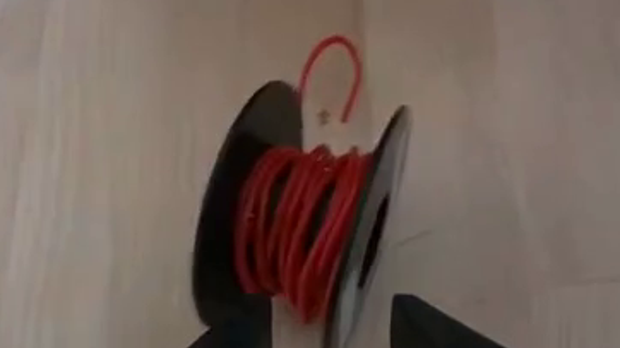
If the end effector should aim straight at the spool @ <307, 230>, what in-plane move is needed, in cm?
-> 0.5cm left, 0.8cm up
Forward gap along the tool axis between gripper tips and the spool @ <307, 230>, in cm?
-> 2.8cm
